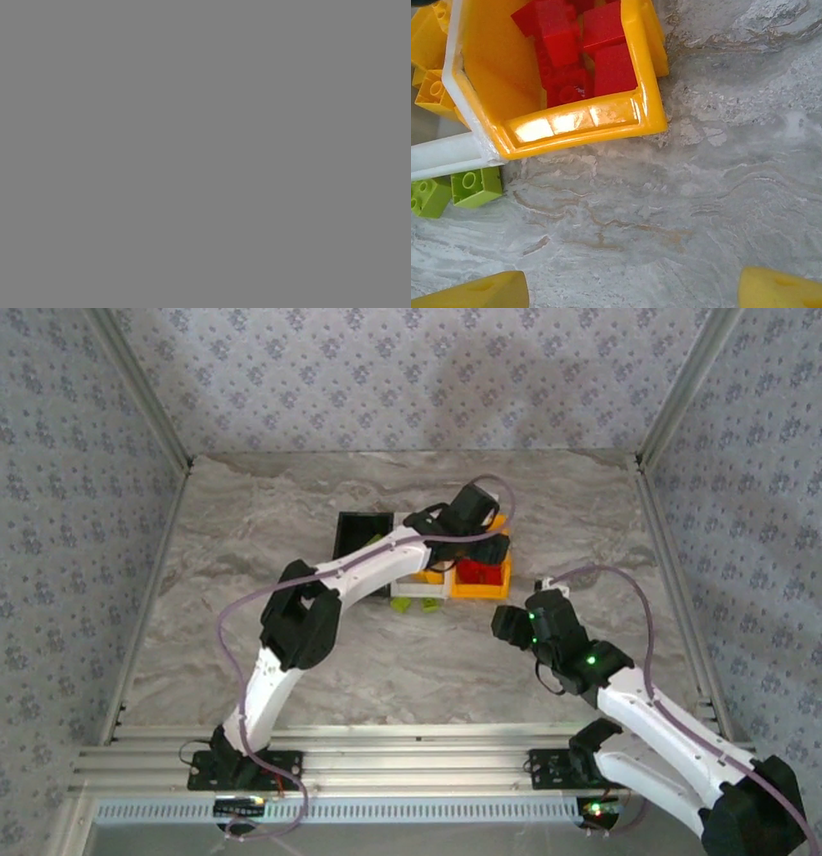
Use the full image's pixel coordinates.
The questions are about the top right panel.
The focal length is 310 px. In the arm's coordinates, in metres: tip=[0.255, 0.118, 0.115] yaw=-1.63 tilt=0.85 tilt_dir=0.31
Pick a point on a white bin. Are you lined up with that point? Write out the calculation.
White bin: pixel (429, 161)
Where the gripper would land if it went straight down: (698, 278)
Gap right in the image ≈ -0.191 m
Gap up in the image ≈ 0.088 m
Image right, in the arm's axes = (cos(yaw), sin(yaw)) = (cos(-1.63), sin(-1.63)) = (-0.059, -0.998)
Image up, in the arm's axes = (-sin(yaw), cos(yaw)) = (0.998, -0.059)
Move = gap right × image right + gap up × image up = -0.191 × (-0.059, -0.998) + 0.088 × (0.998, -0.059) = (0.099, 0.185) m
Target = tip + move = (0.255, 0.118) + (0.099, 0.185) = (0.354, 0.303) m
Distance to move = √(0.099² + 0.185²) = 0.210 m
Lined up (within 0.02 m)? 0.210 ≥ 0.02, so no
